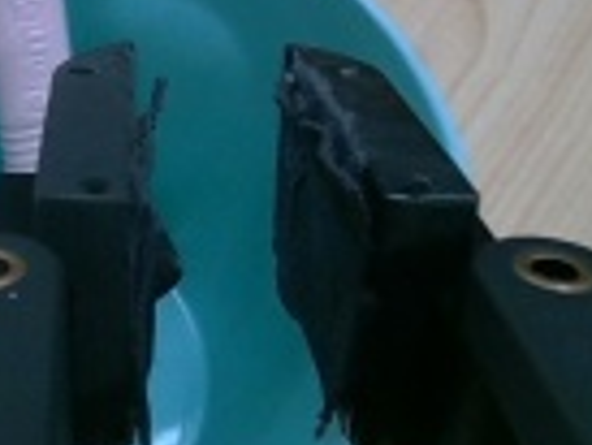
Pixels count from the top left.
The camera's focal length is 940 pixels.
How far back from the lens is the point at <105, 209>?
(1) 3.7 cm (2) 7.4 cm (3) 2.6 cm (4) 5.2 cm
Answer: (2)
Compute the depth of the point at <581, 339> in camera coordinates.
(1) 4.4 cm (2) 7.0 cm
Answer: (2)
What's the depth to the point at <248, 92>?
(1) 16.4 cm (2) 11.2 cm (3) 24.0 cm (4) 7.6 cm
Answer: (1)
How far does the camera sit from the point at <585, 157>?
(1) 13.8 cm (2) 108.1 cm (3) 27.5 cm (4) 54.5 cm
Answer: (3)
Find the depth of the point at <559, 162>.
(1) 14.3 cm (2) 27.1 cm
Answer: (2)
